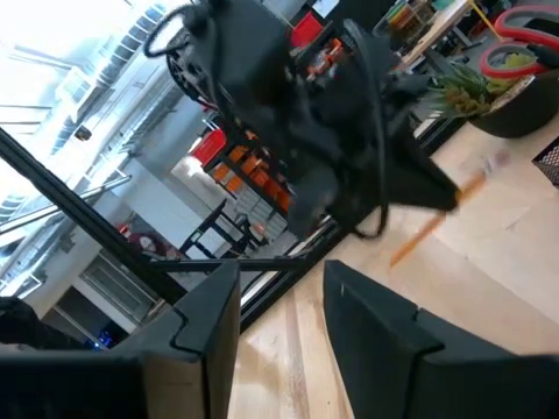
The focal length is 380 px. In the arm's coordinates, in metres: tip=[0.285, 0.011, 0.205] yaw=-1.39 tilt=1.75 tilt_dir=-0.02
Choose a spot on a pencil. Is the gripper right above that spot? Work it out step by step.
Pencil: at (432, 227)
Spot straight below the gripper: below the picture
Error right in the picture ≈ 0.135 m
Error up in the picture ≈ 0.376 m
Picture right, in the arm's axes = (cos(yaw), sin(yaw)) = (cos(-1.39), sin(-1.39)) = (0.180, -0.984)
Picture up, in the arm's axes = (-sin(yaw), cos(yaw)) = (0.984, 0.180)
Move = error right * picture right + error up * picture up = 0.135 * (0.180, -0.984) + 0.376 * (0.984, 0.180) = (0.394, -0.065) m
Goal = tip + move = (0.285, 0.011) + (0.394, -0.065) = (0.679, -0.054) m
Distance to move = sqrt(0.394^2 + (-0.065)^2) = 0.399 m
Lined up (within 0.02 m)? 0.399 >= 0.02, so no
